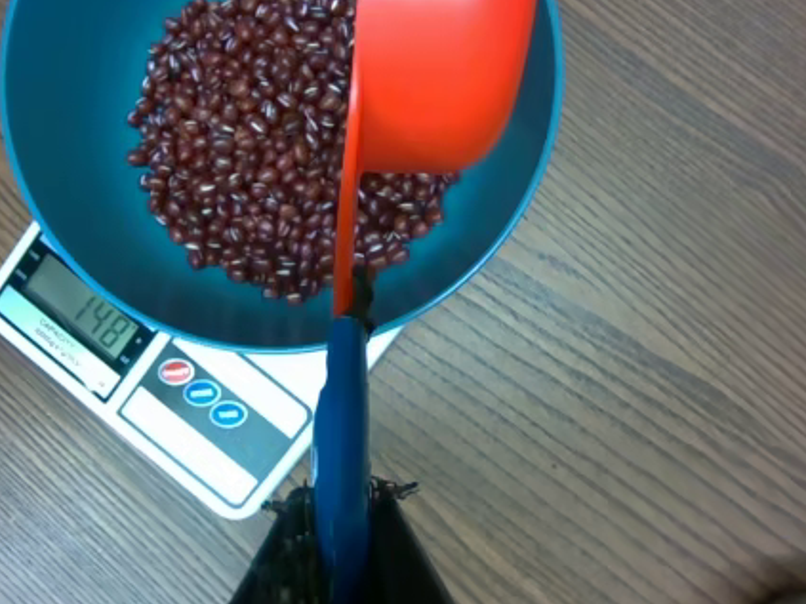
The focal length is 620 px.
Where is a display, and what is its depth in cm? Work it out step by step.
Position in the image: (56, 288)
Opposite edges: (36, 271), (126, 344)
Size in the image = sqrt((126 - 36)^2 + (344 - 271)^2) = 116 px
Actual size ≈ 5.0 cm
Distance = focal length * actual size / size in the image = 620 * 5.0 / 116 = 26.7 cm
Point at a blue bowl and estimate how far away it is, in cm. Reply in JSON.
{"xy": [90, 4], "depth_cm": 20.7}
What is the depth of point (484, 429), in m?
0.27
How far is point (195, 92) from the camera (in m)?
0.23
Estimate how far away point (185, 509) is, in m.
0.28
